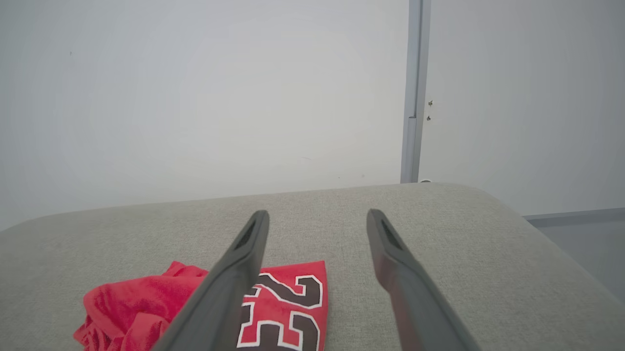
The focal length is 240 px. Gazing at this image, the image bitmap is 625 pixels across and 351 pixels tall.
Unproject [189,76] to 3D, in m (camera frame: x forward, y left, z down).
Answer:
(0.555, 0.284, -0.234)

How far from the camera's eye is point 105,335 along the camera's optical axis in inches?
7.73

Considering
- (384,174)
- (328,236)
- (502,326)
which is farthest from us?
(384,174)

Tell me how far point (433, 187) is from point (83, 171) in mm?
897

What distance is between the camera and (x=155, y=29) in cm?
50.2

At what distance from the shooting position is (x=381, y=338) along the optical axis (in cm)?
20.8

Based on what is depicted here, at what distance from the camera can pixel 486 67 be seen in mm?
578

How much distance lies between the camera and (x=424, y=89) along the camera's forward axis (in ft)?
1.919

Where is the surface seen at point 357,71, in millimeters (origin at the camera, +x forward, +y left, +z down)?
(559, -109, -245)

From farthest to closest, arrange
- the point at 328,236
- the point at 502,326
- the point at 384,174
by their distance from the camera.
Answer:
the point at 384,174, the point at 328,236, the point at 502,326

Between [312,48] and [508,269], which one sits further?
[312,48]

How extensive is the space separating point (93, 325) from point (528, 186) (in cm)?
101.3

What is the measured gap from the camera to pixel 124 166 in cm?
65.0

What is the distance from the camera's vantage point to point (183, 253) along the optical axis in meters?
0.333

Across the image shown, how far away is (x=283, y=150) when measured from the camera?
638mm

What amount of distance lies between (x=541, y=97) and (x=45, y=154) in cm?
136.0

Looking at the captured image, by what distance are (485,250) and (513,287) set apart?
0.056 meters

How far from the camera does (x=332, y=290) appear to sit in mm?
254

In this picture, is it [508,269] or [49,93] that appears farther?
[49,93]

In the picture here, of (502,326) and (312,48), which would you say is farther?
(312,48)

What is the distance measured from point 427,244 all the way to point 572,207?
0.850 meters

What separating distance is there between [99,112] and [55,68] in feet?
0.430

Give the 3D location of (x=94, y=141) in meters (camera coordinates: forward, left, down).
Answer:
(0.619, 0.573, -0.094)
